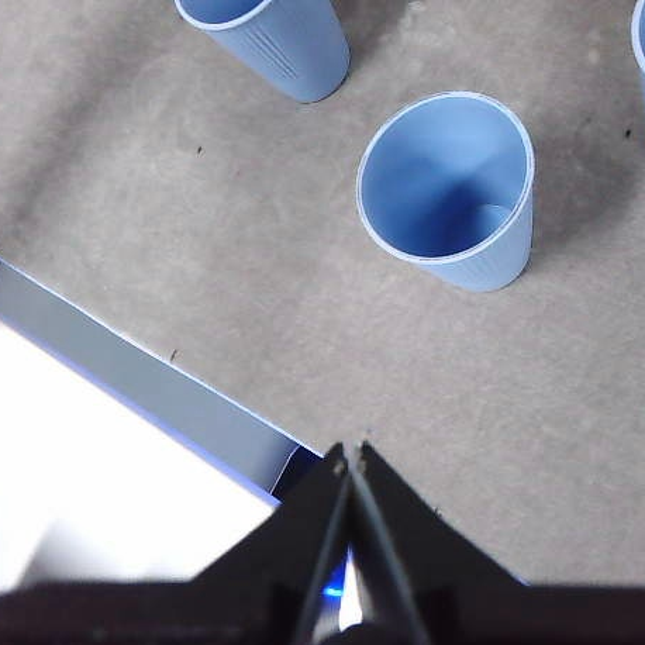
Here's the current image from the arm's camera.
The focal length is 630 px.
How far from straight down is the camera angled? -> 27 degrees
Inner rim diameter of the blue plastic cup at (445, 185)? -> 6.8 centimeters
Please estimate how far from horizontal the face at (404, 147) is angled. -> 88 degrees
